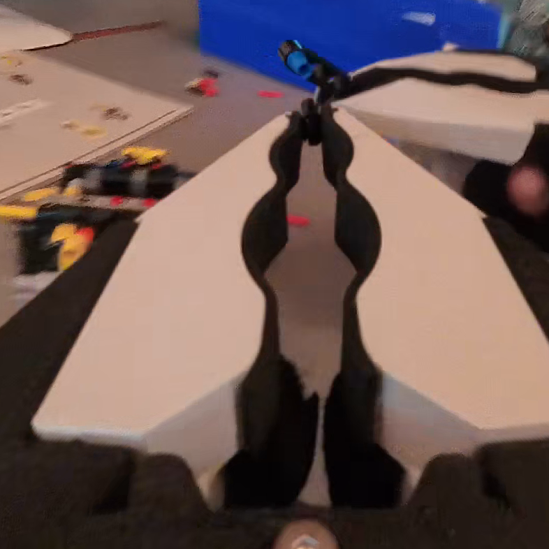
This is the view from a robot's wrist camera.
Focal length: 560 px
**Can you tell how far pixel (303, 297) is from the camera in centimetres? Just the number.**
30.3

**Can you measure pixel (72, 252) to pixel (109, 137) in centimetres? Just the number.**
19.1

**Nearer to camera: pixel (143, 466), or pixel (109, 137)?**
pixel (143, 466)

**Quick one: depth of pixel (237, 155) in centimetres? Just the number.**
11.0

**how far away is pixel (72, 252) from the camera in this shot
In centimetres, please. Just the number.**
24.4

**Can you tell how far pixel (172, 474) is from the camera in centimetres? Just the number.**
6.5

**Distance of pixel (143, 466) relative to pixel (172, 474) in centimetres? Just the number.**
0.4

